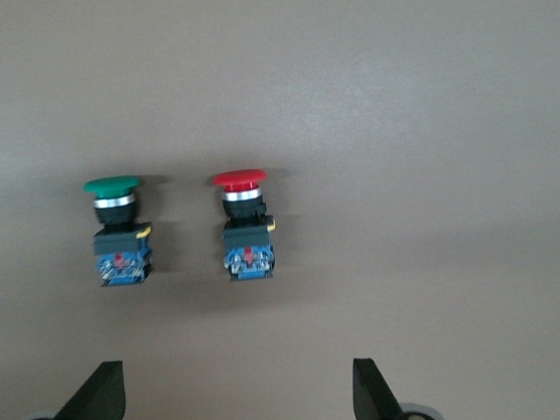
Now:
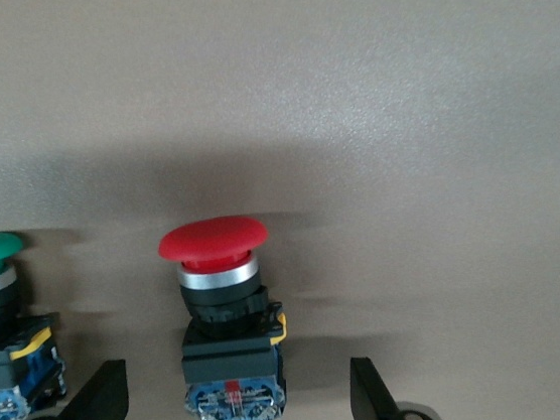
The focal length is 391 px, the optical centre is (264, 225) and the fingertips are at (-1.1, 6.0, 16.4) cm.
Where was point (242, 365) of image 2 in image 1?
[252, 240]
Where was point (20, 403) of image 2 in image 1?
[140, 260]
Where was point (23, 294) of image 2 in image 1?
[137, 209]
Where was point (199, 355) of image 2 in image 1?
[231, 235]
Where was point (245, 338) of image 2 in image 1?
[254, 226]
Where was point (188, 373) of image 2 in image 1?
[225, 244]
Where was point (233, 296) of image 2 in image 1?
[249, 205]
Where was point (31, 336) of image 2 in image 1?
[144, 228]
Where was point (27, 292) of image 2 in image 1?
[137, 209]
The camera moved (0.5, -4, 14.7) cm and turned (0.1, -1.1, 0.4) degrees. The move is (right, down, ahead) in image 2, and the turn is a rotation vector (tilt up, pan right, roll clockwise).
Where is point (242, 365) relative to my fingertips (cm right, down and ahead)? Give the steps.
Match in image 1: (252, 240)
Lens distortion: small
Corrected for the turn = (252, 240) rotated by (-0.1, 1.1, -0.4) degrees = (260, 241)
Parallax in y = 241 − 365 = -124 px
Pixels from centre = 241 − 225 = 16 px
Depth = (focal length × move down − pixels from centre × move ahead) / parallax = (391 × (-4) − 16 × 14.7) / (-124) = (-1564 − 235.2) / (-124) = -1799.2 / (-124) = 14.5 cm
Right of the camera = (x − centre x) × depth / focal length = (242 − 264) × 14.5 / 391 = -0.8 cm
Down from the camera = (y − centre y) × depth / focal length = (365 − 225) × 14.5 / 391 = 5.2 cm
Offset = (right, down, depth) − fingertips = (-0.8, 5.2, 14.5) − (-1.1, 6.0, 16.4) = (0.3, -0.8, -1.9) cm
Between the fingers? yes
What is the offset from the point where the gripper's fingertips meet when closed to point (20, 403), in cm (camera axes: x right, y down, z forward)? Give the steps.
Match in image 1: (140, 260)
Lens distortion: small
Corrected for the turn = (140, 260) rotated by (-0.1, 1.1, -0.4) degrees = (148, 261)
Parallax in y = 261 − 403 = -142 px
Pixels from centre = 261 − 225 = 36 px
Depth = (focal length × move down − pixels from centre × move ahead) / parallax = (391 × (-4) − 36 × 14.7) / (-142) = (-1564 − 529.2) / (-142) = -2093.2 / (-142) = 14.7 cm
Right of the camera ≈ -9.3 cm
Down from the camera ≈ 6.8 cm
Offset = (right, down, depth) − fingertips = (-9.3, 6.8, 14.7) − (-1.1, 6.0, 16.4) = (-8.2, 0.8, -1.7) cm
Between the fingers? no
